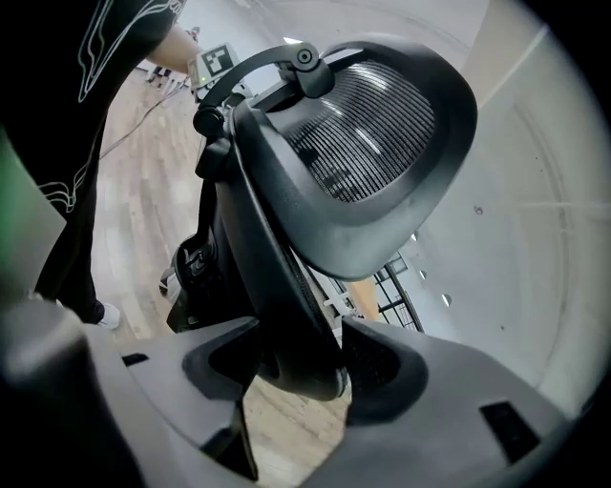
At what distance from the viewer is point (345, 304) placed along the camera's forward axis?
1.91 metres

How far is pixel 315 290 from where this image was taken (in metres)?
1.98
